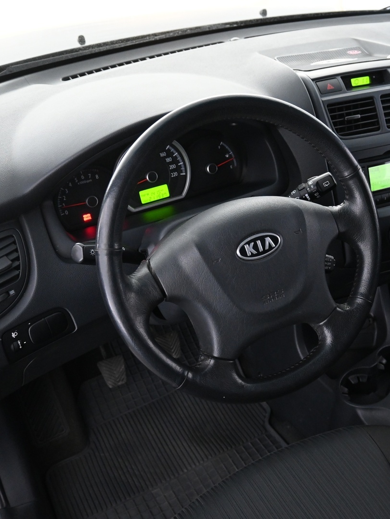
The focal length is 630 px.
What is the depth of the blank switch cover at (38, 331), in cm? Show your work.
Edge pixels: (35, 322), (44, 342)
True span ≈ 3.2 cm
Span in pixels = sqrt((44 - 35)^2 + (342 - 322)^2) = 22 px
Distance from the camera = focal length * true span / span in pixels = 630 * 3.2 / 22 = 91.6 cm
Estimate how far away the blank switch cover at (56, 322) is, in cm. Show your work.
Edge pixels: (53, 313), (61, 332)
True span ≈ 3.1 cm
Span in pixels = sqrt((61 - 53)^2 + (332 - 313)^2) = 21 px
Distance from the camera = focal length * true span / span in pixels = 630 * 3.1 / 21 = 93.0 cm
